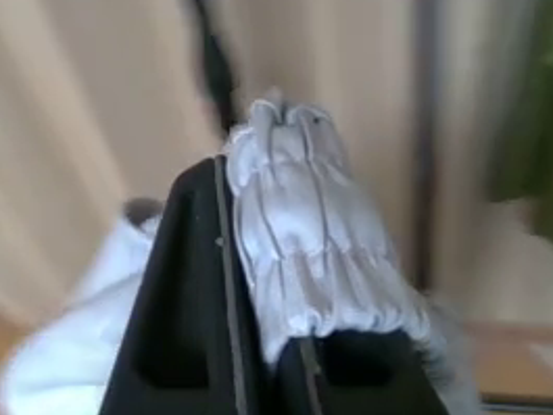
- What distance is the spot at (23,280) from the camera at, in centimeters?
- The depth is 135.5 centimeters.
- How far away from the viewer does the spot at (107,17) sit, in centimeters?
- I'd say 78.0 centimeters.
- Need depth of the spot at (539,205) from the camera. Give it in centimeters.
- Close to 87.5 centimeters.
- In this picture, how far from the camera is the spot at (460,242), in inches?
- 39.7 inches, roughly.
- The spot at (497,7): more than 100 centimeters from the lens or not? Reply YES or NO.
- NO
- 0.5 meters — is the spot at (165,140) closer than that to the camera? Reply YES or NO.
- NO
